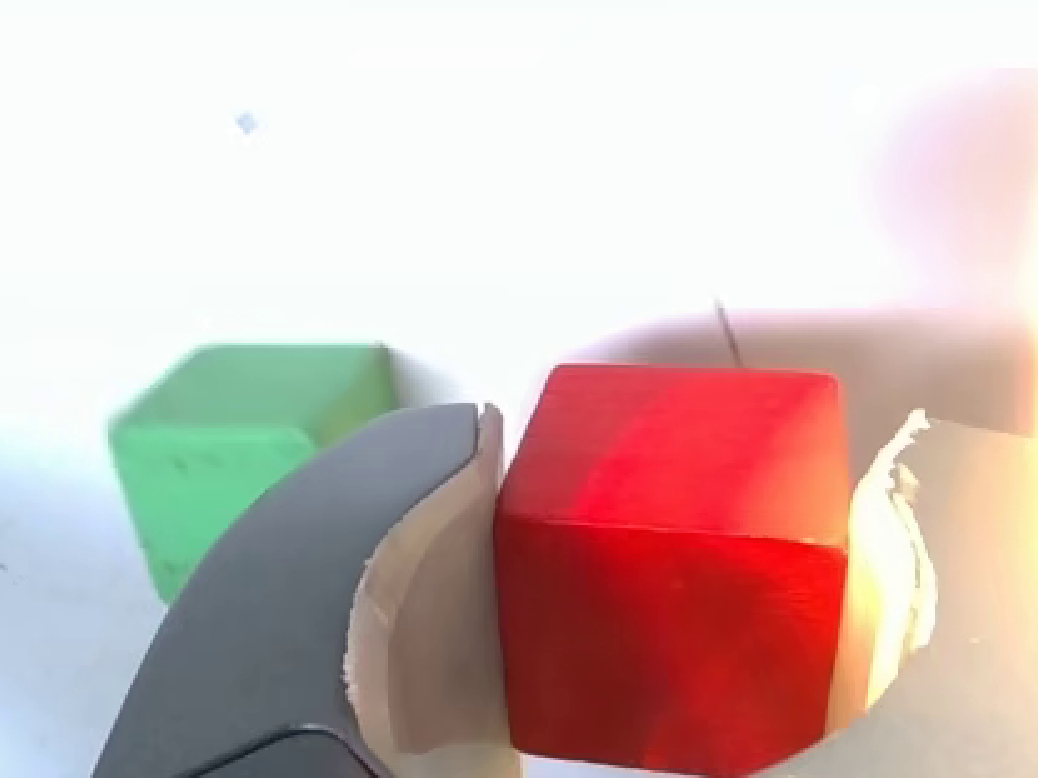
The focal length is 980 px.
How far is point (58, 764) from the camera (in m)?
0.290
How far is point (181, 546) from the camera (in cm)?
17.9
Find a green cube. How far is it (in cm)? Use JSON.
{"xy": [238, 414], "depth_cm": 17.0}
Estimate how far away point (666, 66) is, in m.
0.157
